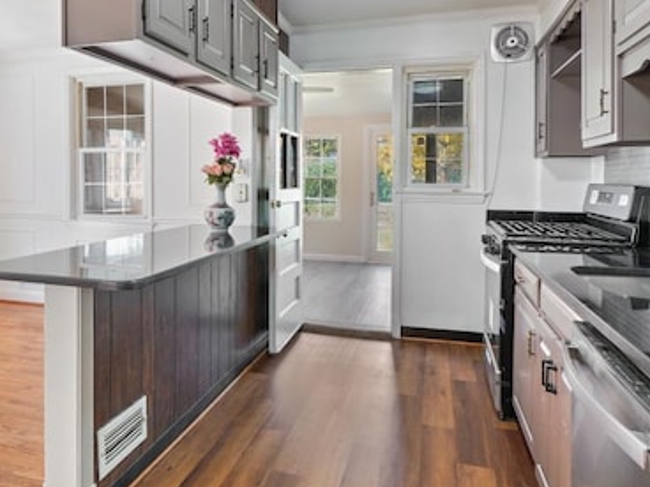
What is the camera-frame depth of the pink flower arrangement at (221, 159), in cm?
303.8
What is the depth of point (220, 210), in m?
3.061
